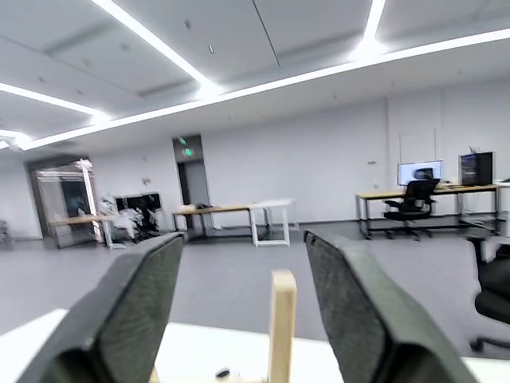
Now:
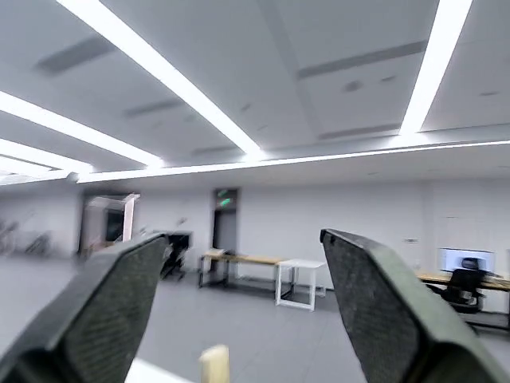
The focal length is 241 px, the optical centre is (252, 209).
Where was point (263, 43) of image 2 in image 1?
out of view
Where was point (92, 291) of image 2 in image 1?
on the gripper
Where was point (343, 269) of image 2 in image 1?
on the gripper
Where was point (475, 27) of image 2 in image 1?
out of view
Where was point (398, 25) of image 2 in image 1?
out of view
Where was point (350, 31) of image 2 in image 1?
out of view
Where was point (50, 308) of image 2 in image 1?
on the gripper
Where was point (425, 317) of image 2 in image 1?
on the gripper
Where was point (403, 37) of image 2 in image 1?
out of view
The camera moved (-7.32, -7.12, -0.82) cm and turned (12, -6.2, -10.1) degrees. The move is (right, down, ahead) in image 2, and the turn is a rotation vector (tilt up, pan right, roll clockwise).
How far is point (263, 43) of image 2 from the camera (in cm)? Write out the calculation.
In image 1: out of view, so can't triangulate
Depth ≈ 179.0 cm
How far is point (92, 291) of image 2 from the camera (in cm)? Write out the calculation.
In image 1: it moves with the camera, so can't triangulate
Depth ≈ 5.5 cm
